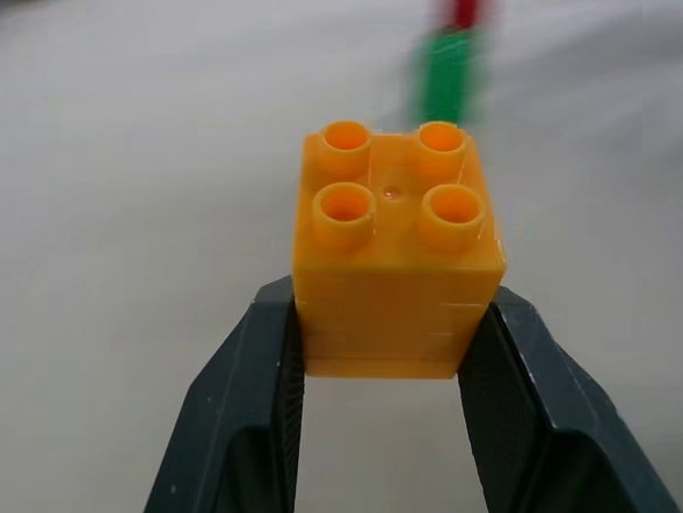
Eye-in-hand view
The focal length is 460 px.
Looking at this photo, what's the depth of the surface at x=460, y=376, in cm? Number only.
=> 8.7
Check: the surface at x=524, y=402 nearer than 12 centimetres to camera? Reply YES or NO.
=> YES.
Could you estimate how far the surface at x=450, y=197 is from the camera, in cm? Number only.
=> 7.4
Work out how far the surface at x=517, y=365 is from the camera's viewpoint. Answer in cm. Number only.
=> 6.7
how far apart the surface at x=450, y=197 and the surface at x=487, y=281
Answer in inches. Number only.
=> 0.6
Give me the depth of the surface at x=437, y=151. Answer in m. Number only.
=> 0.079
